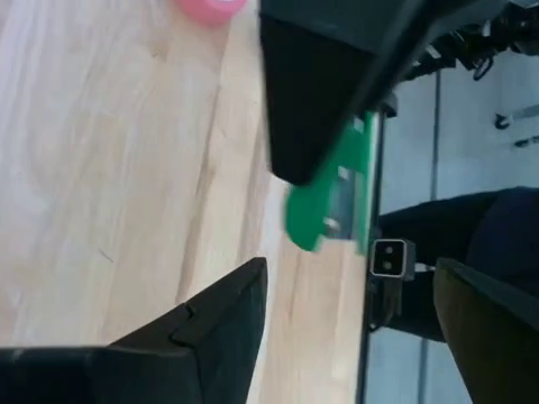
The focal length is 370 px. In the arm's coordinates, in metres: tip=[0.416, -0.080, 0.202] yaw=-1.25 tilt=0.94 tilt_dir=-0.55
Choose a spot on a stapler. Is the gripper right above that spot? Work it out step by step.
Stapler: pixel (328, 202)
Where the gripper would land: (117, 275)
Error right in the image ≈ -0.016 m, after correcting for the viewing angle (in raw pixels, the point is right of the landing spot)
Error up in the image ≈ 0.017 m
Image right, in the arm's axes = (cos(yaw), sin(yaw)) = (cos(-1.25), sin(-1.25)) = (0.315, -0.949)
Image up, in the arm's axes = (-sin(yaw), cos(yaw)) = (0.949, 0.315)
Move = error right × image right + error up × image up = -0.016 × (0.315, -0.949) + 0.017 × (0.949, 0.315) = (0.011, 0.021) m
Target = tip + move = (0.416, -0.080) + (0.011, 0.021) = (0.427, -0.059) m
Distance to move = √(0.011² + 0.021²) = 0.024 m
Lined up (within 0.02 m)? 0.024 ≥ 0.02, so no
